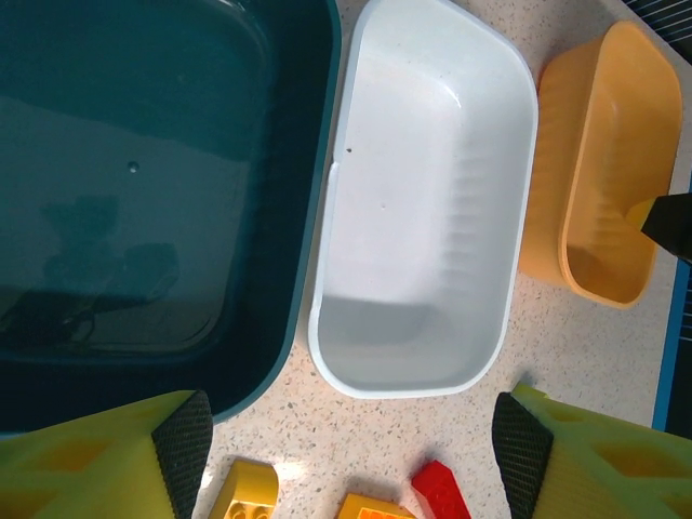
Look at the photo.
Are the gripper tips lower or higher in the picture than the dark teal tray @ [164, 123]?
lower
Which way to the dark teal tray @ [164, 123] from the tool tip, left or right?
left
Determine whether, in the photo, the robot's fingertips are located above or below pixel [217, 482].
above
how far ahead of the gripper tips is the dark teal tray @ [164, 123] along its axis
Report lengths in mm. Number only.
175
